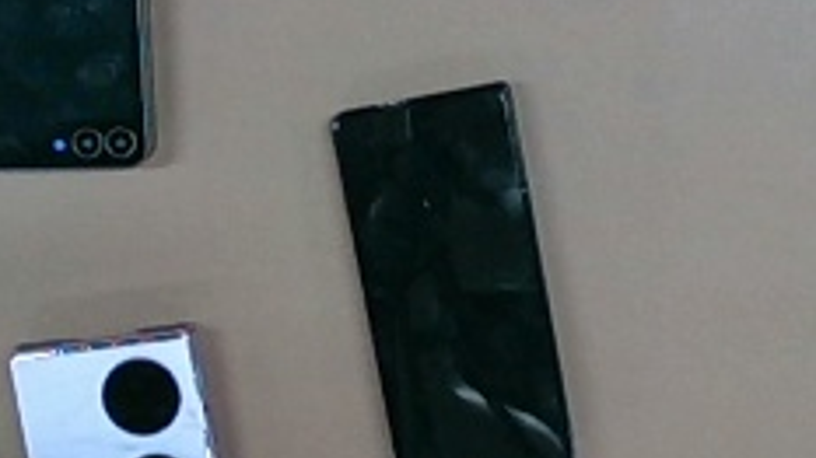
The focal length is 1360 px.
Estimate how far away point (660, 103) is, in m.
0.53
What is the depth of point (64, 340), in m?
0.56
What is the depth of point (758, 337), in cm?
54.3
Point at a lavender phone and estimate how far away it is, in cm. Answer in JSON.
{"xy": [124, 442], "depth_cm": 54.6}
